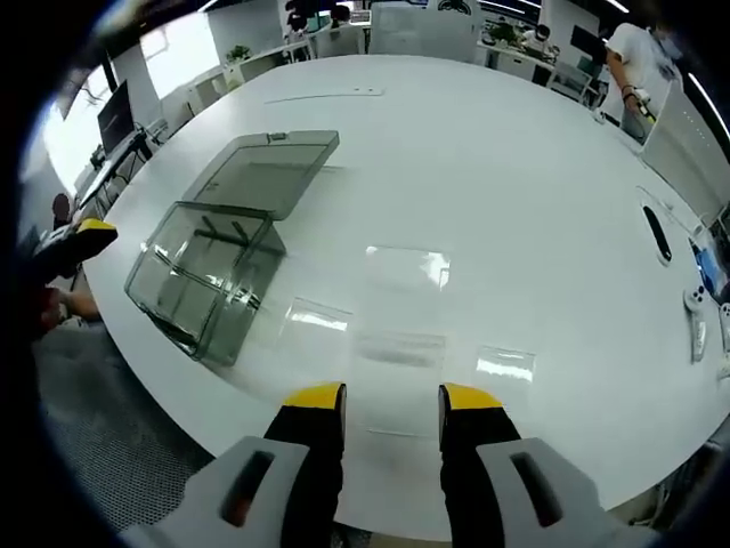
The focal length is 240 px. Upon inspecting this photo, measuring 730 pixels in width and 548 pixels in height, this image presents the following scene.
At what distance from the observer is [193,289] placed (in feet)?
0.599

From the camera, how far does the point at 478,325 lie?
0.161 m

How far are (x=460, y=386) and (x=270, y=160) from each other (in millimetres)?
282

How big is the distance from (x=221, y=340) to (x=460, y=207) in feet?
0.751

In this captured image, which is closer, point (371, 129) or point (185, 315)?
point (185, 315)

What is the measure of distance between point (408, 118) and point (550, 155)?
232mm

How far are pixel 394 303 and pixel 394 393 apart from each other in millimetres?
64

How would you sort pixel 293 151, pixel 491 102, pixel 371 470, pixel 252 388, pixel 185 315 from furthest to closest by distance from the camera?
pixel 491 102
pixel 293 151
pixel 185 315
pixel 252 388
pixel 371 470

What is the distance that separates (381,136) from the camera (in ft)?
0.933

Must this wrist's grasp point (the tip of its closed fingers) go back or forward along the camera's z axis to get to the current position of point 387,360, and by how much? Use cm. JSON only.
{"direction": "forward", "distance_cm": 2.5}

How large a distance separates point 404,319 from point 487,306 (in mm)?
63

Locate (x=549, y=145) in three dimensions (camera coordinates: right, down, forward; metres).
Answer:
(0.280, -0.226, 0.292)

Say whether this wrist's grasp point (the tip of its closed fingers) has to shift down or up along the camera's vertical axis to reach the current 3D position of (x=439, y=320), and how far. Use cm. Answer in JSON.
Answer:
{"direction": "up", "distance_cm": 2.6}

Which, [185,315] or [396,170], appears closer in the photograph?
[185,315]

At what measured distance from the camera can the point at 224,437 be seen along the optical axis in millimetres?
122

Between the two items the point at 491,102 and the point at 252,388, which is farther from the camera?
the point at 491,102

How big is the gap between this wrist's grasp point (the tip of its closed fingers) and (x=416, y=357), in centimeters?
2.7

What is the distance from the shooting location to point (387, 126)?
0.300 metres

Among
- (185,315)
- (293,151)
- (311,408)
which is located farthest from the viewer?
(293,151)

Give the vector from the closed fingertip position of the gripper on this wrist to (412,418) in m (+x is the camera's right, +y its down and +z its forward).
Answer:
(0.006, 0.034, 0.006)

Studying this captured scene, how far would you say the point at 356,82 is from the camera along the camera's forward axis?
1.421 feet

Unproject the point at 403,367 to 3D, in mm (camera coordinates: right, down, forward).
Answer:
(12, 58, 150)

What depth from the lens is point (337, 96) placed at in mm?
388

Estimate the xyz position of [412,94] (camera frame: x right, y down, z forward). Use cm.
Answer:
(5.5, -36.9, 37.7)

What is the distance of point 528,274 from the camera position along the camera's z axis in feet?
0.585

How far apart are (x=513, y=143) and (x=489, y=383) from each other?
1.092 feet

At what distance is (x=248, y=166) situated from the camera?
227 mm
